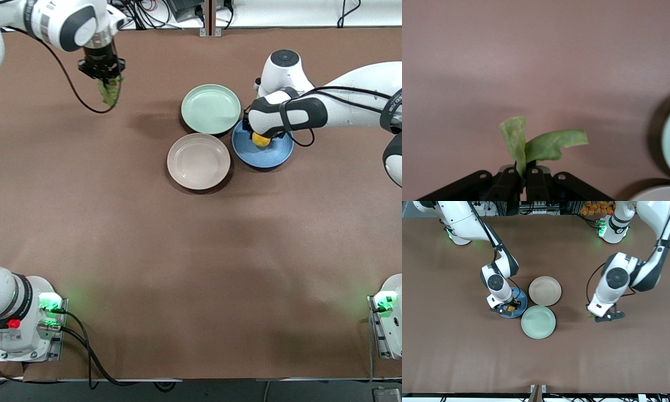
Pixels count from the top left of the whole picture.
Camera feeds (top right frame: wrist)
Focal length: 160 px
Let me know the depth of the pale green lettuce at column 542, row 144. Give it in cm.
14.7 centimetres.

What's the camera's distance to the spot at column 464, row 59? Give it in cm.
33.1 centimetres.

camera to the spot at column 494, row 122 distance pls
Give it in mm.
341 millimetres.

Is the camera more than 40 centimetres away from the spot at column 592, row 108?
No.

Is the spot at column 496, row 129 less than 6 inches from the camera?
No.

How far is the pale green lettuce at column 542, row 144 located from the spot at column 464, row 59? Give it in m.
0.271 metres.

